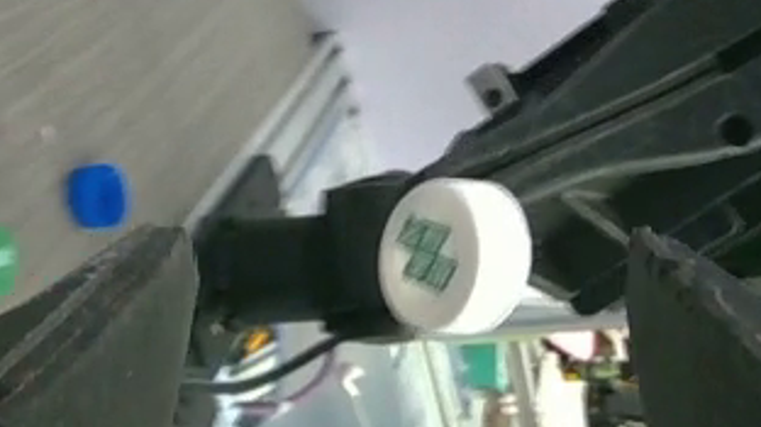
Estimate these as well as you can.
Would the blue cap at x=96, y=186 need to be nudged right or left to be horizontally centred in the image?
right
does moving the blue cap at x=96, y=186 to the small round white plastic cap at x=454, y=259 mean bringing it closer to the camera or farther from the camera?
closer
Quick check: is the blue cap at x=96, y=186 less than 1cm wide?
no
